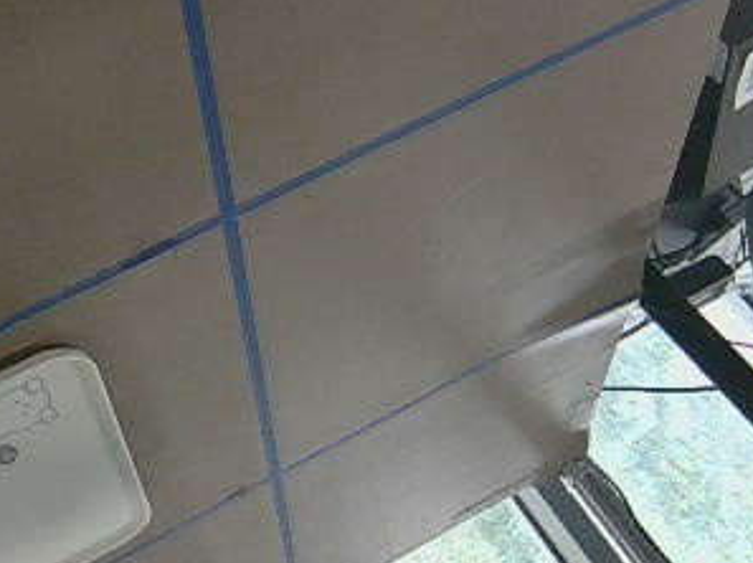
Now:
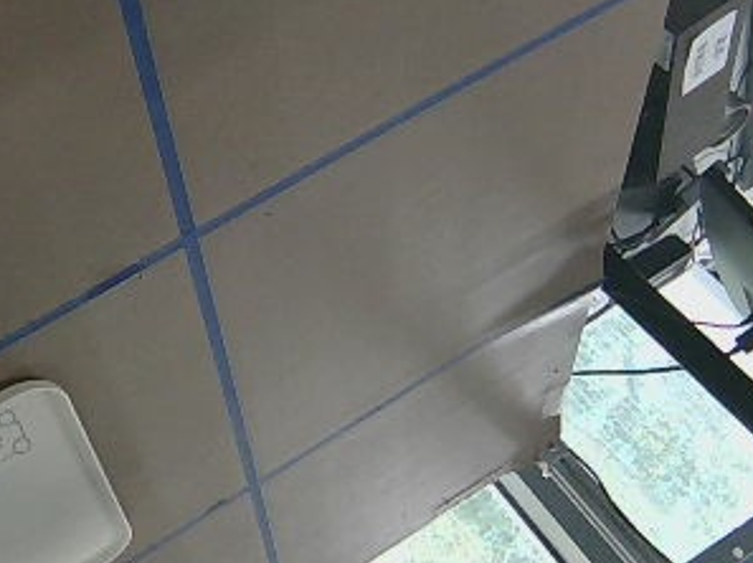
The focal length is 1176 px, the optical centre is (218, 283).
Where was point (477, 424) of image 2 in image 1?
[504, 432]
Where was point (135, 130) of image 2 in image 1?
[181, 100]
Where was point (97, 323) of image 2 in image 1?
[130, 295]
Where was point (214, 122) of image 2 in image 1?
[260, 98]
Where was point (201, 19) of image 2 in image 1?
out of view
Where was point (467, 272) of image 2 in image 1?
[504, 274]
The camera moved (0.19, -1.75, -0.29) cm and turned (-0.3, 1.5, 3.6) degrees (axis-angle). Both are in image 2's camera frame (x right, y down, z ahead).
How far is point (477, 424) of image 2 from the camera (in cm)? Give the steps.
Match in image 1: (504, 432)
Lens distortion: small
Corrected for the turn = (504, 432) rotated by (0.3, -1.5, -3.6) degrees = (480, 408)
Disparity in y = 408 - 424 = -16 px
Pixels from centre = 408 - 283 = 125 px
Depth = (focal length * move down - pixels from centre * move ahead) / disparity = (1176 * (-1.75) - 125 * (-0.29)) / (-16) = (-2058 - (-36.25)) / (-16) = -2021.75 / (-16) = 126.4 cm
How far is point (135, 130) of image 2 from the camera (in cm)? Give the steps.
Match in image 1: (181, 100)
Lens distortion: small
Corrected for the turn = (181, 100) rotated by (0.3, -1.5, -3.6) degrees = (138, 97)
Disparity in y = 97 - 130 = -33 px
Pixels from centre = 97 - 283 = -186 px
Depth = (focal length * move down - pixels from centre * move ahead) / disparity = (1176 * (-1.75) - (-186) * (-0.29)) / (-33) = (-2058 - 53.94) / (-33) = -2111.94 / (-33) = 64.0 cm
